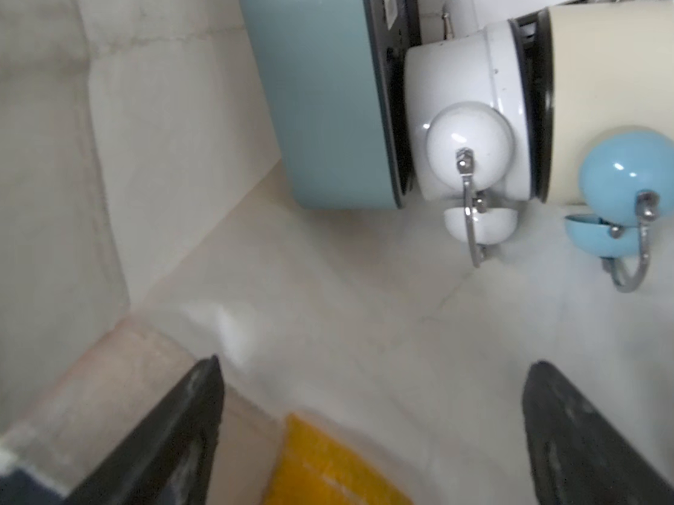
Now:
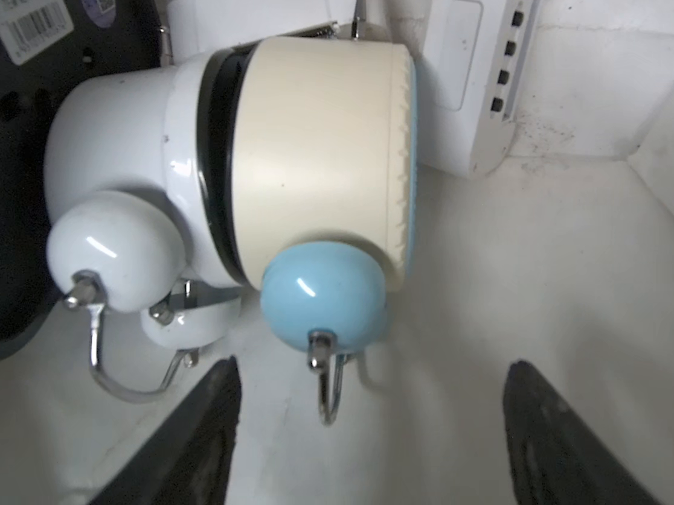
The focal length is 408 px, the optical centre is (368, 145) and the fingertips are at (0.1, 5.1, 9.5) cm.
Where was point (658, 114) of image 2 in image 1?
out of view
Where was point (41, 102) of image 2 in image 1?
[396, 57]
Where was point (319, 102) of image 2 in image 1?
[621, 36]
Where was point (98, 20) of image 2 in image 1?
[401, 12]
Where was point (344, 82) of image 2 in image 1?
[635, 22]
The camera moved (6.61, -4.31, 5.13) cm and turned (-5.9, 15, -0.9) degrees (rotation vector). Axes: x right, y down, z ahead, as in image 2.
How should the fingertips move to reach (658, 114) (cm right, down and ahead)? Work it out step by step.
Same point in image 1: out of view, so can't triangulate
Depth by eye: about 17.7 cm
Right of the camera = (x - centre x) * depth / focal length = (658 - 368) * 17.7 / 408 = 12.6 cm
Down from the camera = (y - centre y) * depth / focal length = (114 - 145) * 17.7 / 408 = -1.3 cm
From the fingertips = (right, down, depth) - fingertips = (12.6, -1.3, 17.7) - (0.1, 5.1, 9.5) = (12.5, -6.4, 8.2) cm
Between the fingers? no
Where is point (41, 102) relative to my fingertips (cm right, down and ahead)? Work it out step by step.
Same point in image 1: (396, 57)
Lens distortion: small
With the camera's turn undone = (396, 57) rotated by (5.9, -15, 0.9) degrees = (289, 9)
Disparity in x = 289 - 41 = 248 px
Pixels from centre = 289 - 368 = -79 px
Depth = (focal length * move right - pixels from centre * move ahead) / disparity = (408 * 6.61 - (-79) * 5.13) / 248 = (2696.88 - (-405.27)) / 248 = 3102.15 / 248 = 12.5 cm
Right of the camera = (x - centre x) * depth / focal length = (41 - 368) * 12.5 / 408 = -10.0 cm
Down from the camera = (y - centre y) * depth / focal length = (102 - 145) * 12.5 / 408 = -1.3 cm
From the fingertips = (right, down, depth) - fingertips = (-10.0, -1.3, 12.5) - (0.1, 5.1, 9.5) = (-10.1, -6.4, 3.0) cm
Between the fingers? no
